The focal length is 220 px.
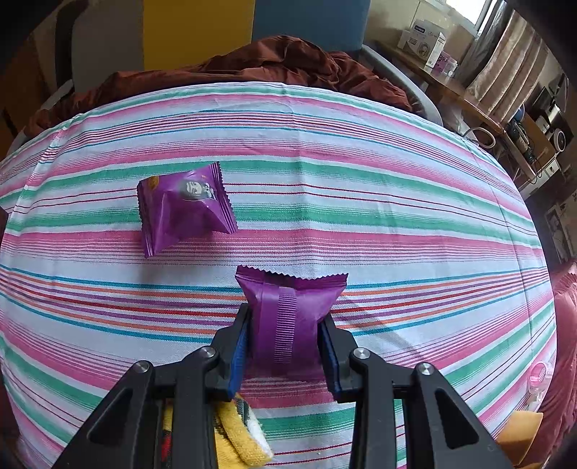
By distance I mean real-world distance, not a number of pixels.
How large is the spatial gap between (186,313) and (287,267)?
2.65 inches

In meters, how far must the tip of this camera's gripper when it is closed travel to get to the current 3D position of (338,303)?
0.03

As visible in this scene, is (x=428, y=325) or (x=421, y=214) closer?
(x=428, y=325)

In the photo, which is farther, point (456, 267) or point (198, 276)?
point (456, 267)

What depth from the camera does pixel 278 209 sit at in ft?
0.50

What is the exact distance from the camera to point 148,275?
121mm

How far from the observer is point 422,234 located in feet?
0.54

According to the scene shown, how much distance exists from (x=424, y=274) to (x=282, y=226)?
0.12 metres

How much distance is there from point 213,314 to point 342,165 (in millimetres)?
156

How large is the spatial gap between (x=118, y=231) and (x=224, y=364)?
12.6cm

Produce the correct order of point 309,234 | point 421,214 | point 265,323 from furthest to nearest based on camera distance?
point 421,214 → point 309,234 → point 265,323

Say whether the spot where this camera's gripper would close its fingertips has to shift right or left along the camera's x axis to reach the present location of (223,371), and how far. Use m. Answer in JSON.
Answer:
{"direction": "left", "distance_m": 0.023}

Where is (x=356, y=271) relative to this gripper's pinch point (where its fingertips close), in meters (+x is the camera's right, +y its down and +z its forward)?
(0.048, -0.023, 0.014)

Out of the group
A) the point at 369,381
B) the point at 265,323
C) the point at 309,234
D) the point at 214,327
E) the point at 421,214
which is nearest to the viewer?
the point at 369,381

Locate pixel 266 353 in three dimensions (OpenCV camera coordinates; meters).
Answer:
(-0.008, 0.047, 0.095)

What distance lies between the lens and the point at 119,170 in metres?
0.15

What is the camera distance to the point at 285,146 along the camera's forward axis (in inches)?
7.07

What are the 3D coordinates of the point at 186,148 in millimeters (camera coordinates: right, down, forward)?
(-85, -91, 165)

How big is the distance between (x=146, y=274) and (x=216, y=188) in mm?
71

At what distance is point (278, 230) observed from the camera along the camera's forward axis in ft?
0.48

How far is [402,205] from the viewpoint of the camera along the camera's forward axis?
0.566 feet

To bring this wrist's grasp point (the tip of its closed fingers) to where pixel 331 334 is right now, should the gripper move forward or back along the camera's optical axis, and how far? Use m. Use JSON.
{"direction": "back", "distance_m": 0.039}

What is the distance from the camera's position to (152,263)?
124mm

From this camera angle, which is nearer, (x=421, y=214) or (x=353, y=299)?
(x=353, y=299)

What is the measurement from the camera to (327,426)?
0.10 m

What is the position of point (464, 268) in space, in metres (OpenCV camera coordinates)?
(0.170, 0.015, 0.158)

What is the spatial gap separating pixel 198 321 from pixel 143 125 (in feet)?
0.69
